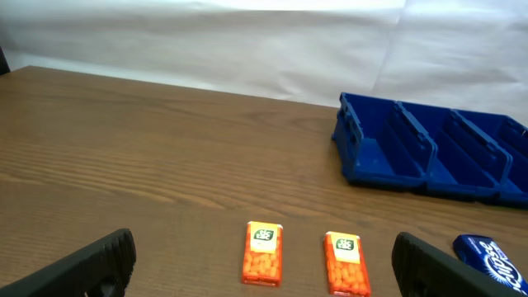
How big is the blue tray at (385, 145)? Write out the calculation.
True span ~ 16.1 cm
Edges: (332, 135), (436, 151)
Span in pixels = sqrt((436 - 332)**2 + (151 - 135)**2) = 105 px
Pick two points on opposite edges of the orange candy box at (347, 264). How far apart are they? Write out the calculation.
True span ~ 3.9 cm
Edges: (327, 267), (364, 262)
Span in pixels = sqrt((364 - 327)**2 + (267 - 262)**2) = 37 px
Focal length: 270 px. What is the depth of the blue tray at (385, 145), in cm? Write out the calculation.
Depth = focal length * true span / span in pixels = 270 * 16.1 / 105 = 41.4 cm
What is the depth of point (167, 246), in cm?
27.1
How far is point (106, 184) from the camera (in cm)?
33.3
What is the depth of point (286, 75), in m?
0.58
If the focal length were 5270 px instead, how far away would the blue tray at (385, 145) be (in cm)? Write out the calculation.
Depth = focal length * true span / span in pixels = 5270 * 16.1 / 105 = 808.1 cm
